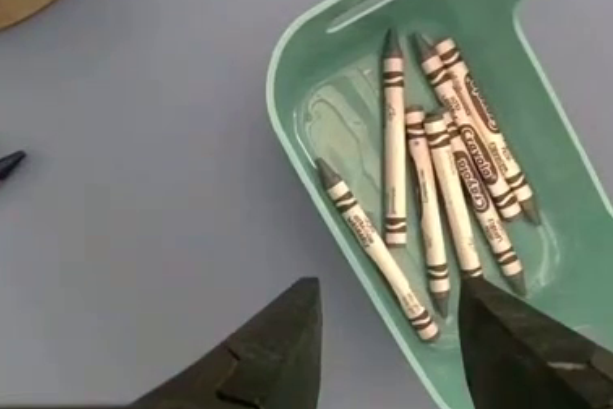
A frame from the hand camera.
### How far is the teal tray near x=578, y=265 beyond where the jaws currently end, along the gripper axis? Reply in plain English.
11.1 cm from the fingertips.

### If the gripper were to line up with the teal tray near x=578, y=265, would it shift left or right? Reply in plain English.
I'd say right.

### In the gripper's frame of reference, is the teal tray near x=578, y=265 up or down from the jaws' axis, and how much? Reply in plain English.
You'd move 4.6 cm down.

